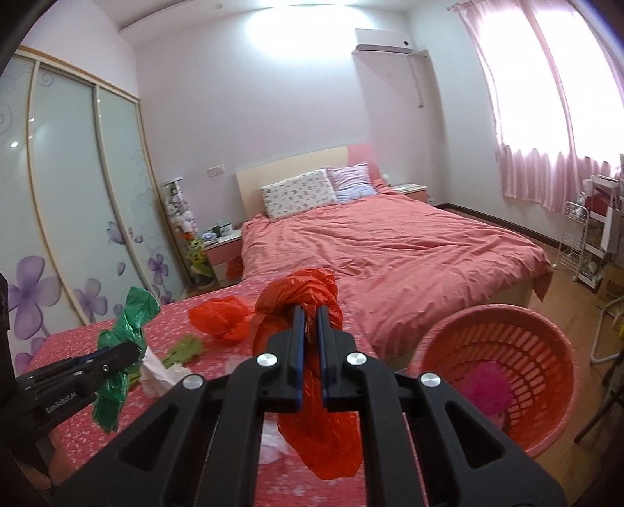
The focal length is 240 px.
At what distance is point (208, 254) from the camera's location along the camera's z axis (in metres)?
2.219

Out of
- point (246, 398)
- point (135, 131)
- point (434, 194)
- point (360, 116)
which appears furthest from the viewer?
point (434, 194)

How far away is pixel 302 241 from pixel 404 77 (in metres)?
2.706

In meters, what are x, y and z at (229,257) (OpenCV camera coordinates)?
(-0.799, 0.021, 2.245)

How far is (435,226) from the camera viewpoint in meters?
1.342

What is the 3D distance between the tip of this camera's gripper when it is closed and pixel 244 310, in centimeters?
30.8

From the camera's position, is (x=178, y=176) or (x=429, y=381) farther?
(x=178, y=176)

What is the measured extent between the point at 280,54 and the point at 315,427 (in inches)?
120.65

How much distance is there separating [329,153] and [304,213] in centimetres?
76.8

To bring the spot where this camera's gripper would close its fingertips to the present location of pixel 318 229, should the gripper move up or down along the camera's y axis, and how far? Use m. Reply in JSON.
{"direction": "up", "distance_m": 0.227}

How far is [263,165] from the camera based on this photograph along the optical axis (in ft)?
7.692

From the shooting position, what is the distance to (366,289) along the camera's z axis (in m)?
0.914

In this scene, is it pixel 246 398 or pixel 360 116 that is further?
pixel 360 116

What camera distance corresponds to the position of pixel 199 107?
2040 mm

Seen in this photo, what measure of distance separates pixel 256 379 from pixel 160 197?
2.804 metres

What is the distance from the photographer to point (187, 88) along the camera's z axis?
191.5 centimetres

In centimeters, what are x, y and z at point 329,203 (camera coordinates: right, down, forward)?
(18.1, -51.4, 231.8)

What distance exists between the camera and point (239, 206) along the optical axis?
2508 mm

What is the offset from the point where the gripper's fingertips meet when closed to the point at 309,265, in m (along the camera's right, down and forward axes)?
(-0.010, 0.011, 1.080)

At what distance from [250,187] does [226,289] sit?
1.960 m

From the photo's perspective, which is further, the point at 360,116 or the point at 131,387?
the point at 360,116

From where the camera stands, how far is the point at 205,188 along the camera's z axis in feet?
7.726

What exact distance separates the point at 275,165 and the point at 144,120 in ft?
5.579

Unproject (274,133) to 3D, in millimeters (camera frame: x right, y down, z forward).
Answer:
(-394, -1312, 2334)

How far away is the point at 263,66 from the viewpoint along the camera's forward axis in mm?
2023

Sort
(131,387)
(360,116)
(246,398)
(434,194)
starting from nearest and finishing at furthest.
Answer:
(246,398) < (131,387) < (360,116) < (434,194)

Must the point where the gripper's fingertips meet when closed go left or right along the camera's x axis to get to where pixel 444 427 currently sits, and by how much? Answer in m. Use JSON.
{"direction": "right", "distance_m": 0.035}
